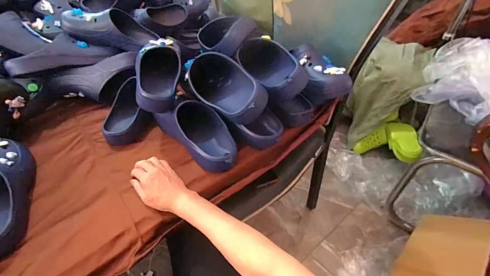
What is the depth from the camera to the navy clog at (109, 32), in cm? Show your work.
Edges: (60, 17), (158, 37)
Real span across the view ≈ 29.2 cm
Span in pixels = √((158 − 60)² + (37 − 17)²) = 100 px
Focal length ≈ 260 px
Distance = focal length × real span / span in pixels = 260 × 29.2 / 100 = 75.9 cm
